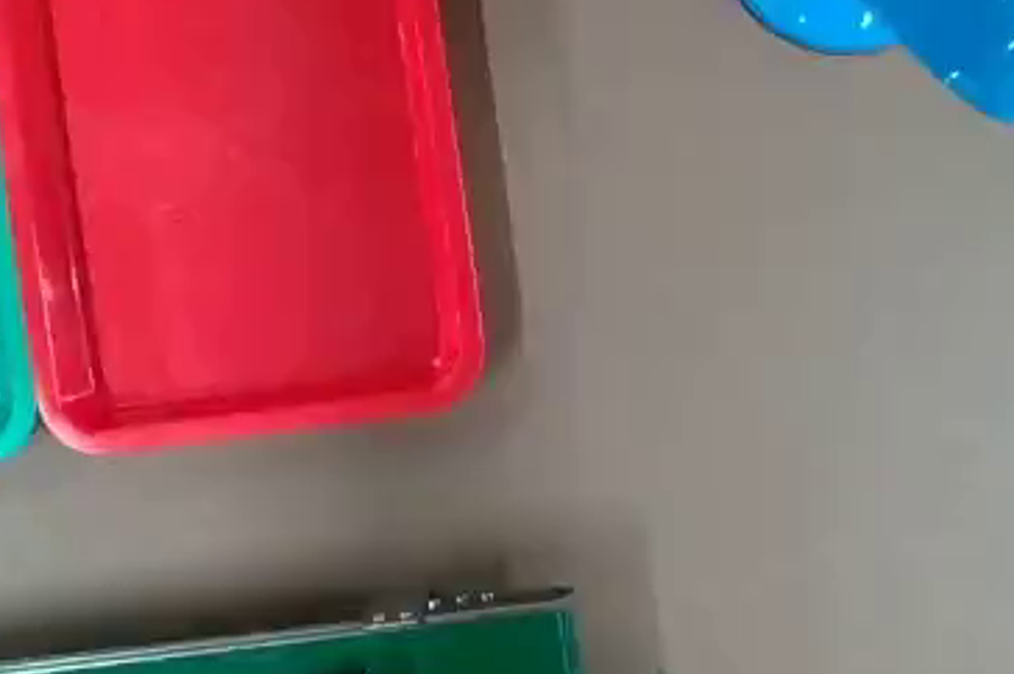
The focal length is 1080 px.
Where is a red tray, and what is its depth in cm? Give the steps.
Position in the image: (218, 40)
Edges: (7, 171), (449, 111)
Size in the image = √((449 - 7)² + (171 - 111)²) = 446 px
Real size ≈ 25.8 cm
Depth = focal length × real size / size in the image = 1080 × 25.8 / 446 = 62.5 cm
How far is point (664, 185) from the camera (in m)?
0.622
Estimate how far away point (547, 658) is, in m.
0.570
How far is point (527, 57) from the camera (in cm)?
62.6
